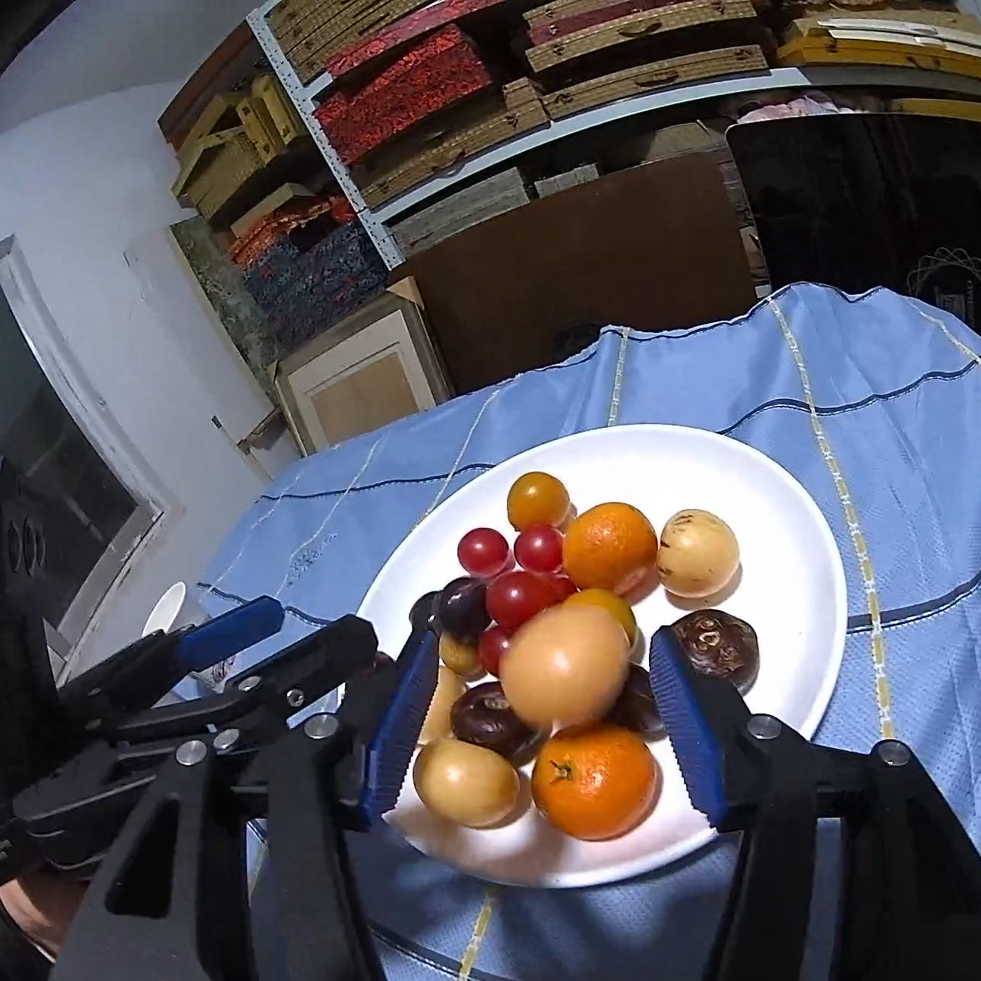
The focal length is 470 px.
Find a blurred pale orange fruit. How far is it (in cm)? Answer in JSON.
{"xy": [564, 667], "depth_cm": 14.1}
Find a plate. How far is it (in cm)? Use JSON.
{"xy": [793, 548], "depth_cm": 19.2}
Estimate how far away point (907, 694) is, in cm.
13.9
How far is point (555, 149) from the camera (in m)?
0.894
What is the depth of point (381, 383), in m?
1.262
